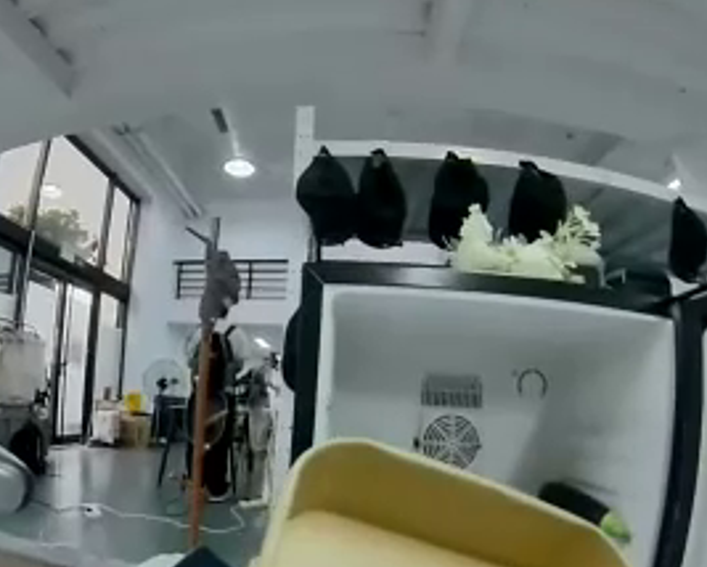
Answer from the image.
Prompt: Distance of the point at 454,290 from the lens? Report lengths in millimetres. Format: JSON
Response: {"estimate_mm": 401}

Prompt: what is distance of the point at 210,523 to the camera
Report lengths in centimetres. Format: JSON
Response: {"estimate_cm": 219.9}

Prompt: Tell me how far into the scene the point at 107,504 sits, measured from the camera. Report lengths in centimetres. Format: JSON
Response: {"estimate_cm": 212.3}

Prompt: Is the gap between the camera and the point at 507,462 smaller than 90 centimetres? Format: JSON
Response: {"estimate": true}

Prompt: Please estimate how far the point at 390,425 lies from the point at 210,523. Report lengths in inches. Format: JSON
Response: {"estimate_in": 92.3}

